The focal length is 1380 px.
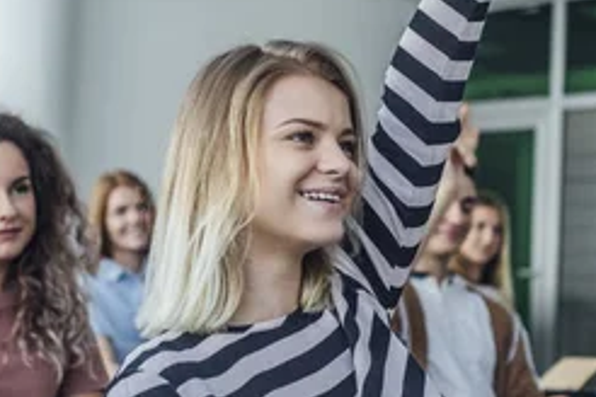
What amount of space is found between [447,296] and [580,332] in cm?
486

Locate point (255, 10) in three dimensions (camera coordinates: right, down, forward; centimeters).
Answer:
(-25, -110, 808)

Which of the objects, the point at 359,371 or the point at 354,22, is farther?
the point at 354,22

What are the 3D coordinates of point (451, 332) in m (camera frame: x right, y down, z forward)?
(0.36, 0.31, 3.19)

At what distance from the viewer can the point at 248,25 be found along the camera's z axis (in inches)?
317

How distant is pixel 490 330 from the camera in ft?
10.6

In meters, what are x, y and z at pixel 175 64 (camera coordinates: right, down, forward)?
(-0.69, -0.75, 7.79)

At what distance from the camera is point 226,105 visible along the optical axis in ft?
4.56

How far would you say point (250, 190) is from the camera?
1376mm

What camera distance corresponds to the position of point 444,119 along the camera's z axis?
1.59 metres

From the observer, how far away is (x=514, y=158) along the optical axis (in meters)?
8.44

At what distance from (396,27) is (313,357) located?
7506 mm

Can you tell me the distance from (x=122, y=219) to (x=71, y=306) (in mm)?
2439

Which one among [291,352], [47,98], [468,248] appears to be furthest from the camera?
[47,98]

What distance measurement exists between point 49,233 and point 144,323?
43.8 inches

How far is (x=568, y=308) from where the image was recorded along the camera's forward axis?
801cm

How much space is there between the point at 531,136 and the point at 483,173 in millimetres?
481

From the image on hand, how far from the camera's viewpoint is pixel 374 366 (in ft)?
4.61

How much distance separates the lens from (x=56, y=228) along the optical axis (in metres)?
2.48

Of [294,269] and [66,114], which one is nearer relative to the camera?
[294,269]

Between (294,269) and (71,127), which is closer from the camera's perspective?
(294,269)

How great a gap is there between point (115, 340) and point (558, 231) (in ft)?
13.7

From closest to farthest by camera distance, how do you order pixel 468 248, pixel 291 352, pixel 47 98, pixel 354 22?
pixel 291 352, pixel 468 248, pixel 47 98, pixel 354 22
